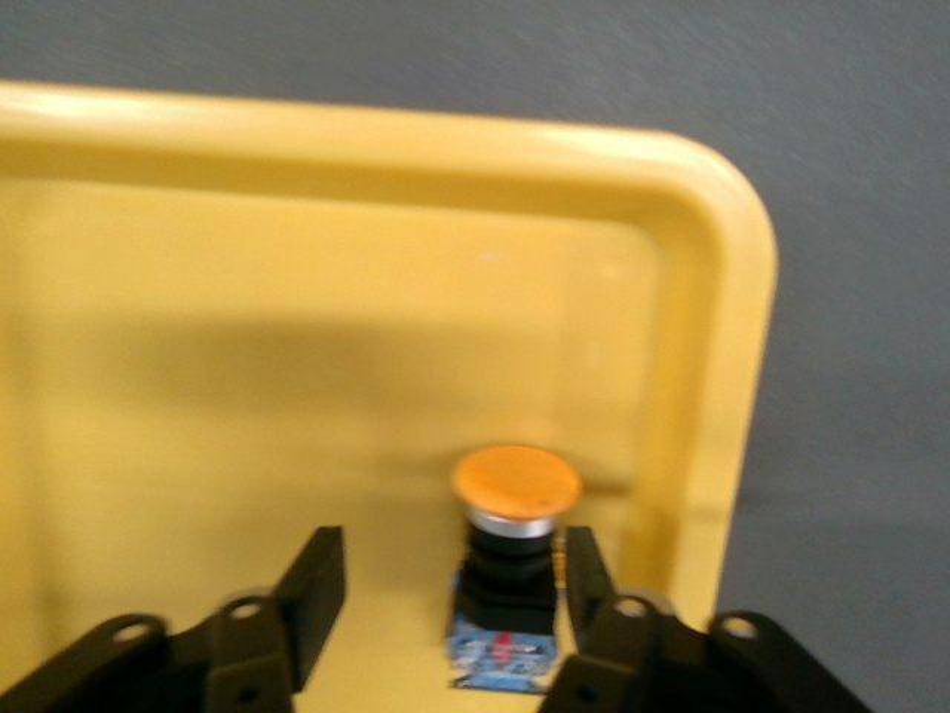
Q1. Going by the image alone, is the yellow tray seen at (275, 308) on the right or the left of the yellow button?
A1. left

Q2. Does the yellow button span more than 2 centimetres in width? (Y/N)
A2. Y

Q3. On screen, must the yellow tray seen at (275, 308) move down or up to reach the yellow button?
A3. down

